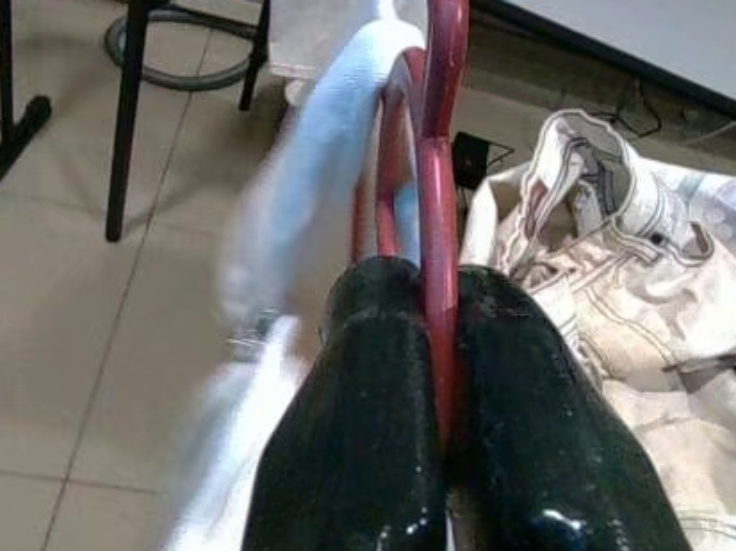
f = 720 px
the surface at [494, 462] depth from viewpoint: 63 mm
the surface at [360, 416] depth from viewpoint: 63 mm
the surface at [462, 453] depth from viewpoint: 70 mm
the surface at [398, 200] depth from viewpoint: 141 mm
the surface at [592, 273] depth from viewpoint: 556 mm
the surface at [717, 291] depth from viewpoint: 540 mm
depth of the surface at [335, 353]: 70 mm
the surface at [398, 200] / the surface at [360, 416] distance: 83 mm
